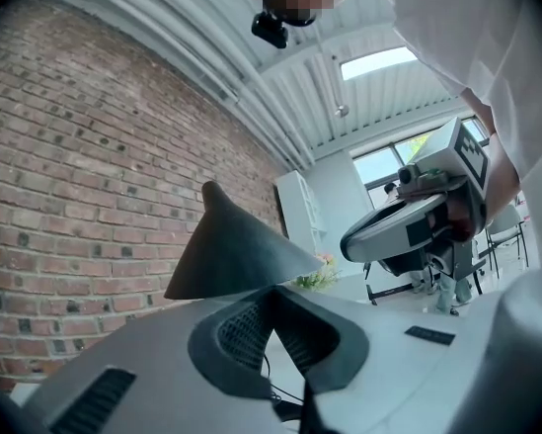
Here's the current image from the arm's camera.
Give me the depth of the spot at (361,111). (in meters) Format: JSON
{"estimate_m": 2.253}
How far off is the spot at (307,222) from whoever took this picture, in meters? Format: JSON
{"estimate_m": 1.431}
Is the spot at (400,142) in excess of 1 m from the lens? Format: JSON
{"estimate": true}
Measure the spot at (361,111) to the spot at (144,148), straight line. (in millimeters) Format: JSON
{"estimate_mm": 3387}
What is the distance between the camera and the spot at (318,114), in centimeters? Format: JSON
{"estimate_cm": 223.3}
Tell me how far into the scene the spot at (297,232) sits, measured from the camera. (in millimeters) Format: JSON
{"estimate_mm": 1465}
